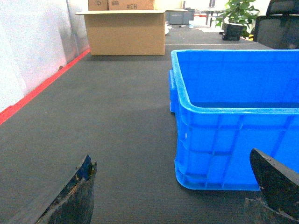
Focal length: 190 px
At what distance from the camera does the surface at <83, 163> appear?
0.091 m.

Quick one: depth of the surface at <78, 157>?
It's roughly 0.405 m from the lens.

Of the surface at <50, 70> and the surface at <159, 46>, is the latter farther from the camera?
yes

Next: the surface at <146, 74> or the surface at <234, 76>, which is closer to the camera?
It looks like the surface at <234, 76> is nearer.

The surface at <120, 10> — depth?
1.070 m or so.

